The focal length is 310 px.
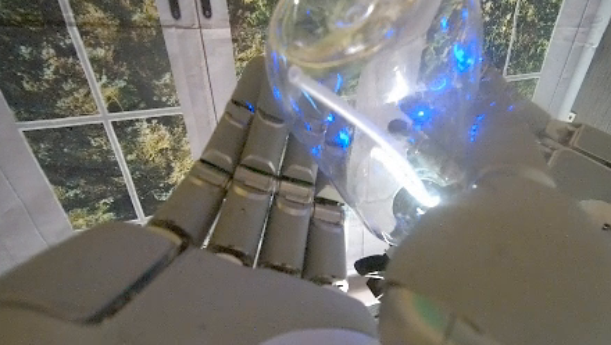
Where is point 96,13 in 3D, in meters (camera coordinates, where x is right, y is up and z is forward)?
(-0.291, 0.204, 0.477)

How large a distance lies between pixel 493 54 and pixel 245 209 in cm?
79.2

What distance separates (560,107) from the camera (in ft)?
2.588

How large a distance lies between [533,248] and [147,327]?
0.236 feet

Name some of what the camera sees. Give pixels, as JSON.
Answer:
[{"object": "clear bottle", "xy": [386, 66]}]

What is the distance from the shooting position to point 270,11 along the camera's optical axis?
1.768 ft

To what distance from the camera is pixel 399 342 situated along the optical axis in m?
0.052

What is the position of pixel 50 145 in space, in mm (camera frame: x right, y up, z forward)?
(-403, 37, 533)

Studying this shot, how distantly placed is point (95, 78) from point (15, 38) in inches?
3.58

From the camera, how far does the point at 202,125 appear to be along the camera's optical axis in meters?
0.586

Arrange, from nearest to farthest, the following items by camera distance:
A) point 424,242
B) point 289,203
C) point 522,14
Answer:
point 424,242 → point 289,203 → point 522,14

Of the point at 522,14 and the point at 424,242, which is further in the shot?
the point at 522,14

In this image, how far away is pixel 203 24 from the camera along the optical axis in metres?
0.517

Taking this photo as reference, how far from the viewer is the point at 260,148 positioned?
0.119m

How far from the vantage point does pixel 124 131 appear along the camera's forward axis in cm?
55.4

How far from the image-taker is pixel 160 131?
22.45 inches

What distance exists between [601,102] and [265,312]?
2.148 m

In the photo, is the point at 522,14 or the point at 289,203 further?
the point at 522,14
